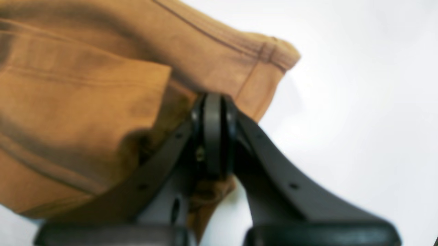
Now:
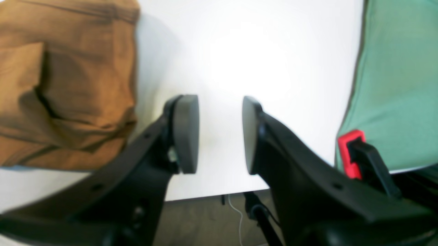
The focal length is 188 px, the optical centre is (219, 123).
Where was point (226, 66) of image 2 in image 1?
[355, 160]
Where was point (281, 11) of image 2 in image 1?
[434, 115]
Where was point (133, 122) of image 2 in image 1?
[223, 203]
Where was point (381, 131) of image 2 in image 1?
out of view
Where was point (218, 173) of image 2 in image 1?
out of view
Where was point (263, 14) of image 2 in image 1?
[414, 112]
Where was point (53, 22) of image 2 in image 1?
[187, 44]
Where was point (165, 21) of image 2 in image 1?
[302, 83]
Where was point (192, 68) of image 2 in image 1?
[315, 149]
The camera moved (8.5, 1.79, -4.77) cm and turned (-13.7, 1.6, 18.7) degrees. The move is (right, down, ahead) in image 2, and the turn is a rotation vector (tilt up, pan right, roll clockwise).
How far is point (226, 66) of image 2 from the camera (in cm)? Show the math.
In image 1: (355, 160)
Lens distortion: small
With the camera's turn undone = (355, 160) rotated by (13.7, -1.6, -18.7) degrees = (346, 71)
Disparity in x = 346 - 226 = 120 px
Pixels from centre = 346 - 219 = 127 px
Depth = (focal length * move right - pixels from centre * move ahead) / disparity = (188 * 8.5 - 127 * (-4.77)) / 120 = (1598 - (-605.79)) / 120 = 2203.79 / 120 = 18.4 cm
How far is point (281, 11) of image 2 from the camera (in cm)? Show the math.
In image 1: (434, 115)
Lens distortion: too large to triangulate
Depth by eye ≈ 18.1 cm
